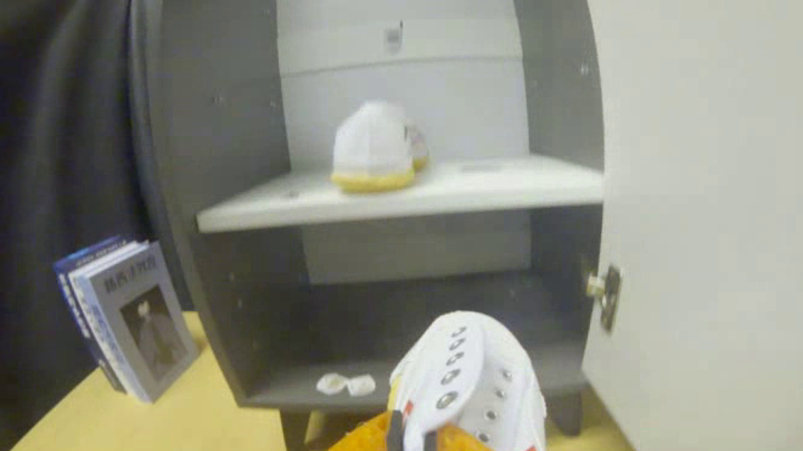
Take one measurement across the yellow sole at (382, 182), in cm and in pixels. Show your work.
Actual size ≈ 5.2 cm
Endpoints: (336, 184), (411, 181)
Size in the image = √((411 − 336)² + (184 − 181)²) = 75 px
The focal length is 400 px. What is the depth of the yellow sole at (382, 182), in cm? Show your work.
Distance = focal length × actual size ÷ size in the image = 400 × 5.2 ÷ 75 = 27.7 cm
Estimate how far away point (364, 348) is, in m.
0.431
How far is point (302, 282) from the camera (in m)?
0.546
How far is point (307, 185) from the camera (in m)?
0.354
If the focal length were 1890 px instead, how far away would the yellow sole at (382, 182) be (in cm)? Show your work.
Distance = focal length × actual size ÷ size in the image = 1890 × 5.2 ÷ 75 = 131.0 cm
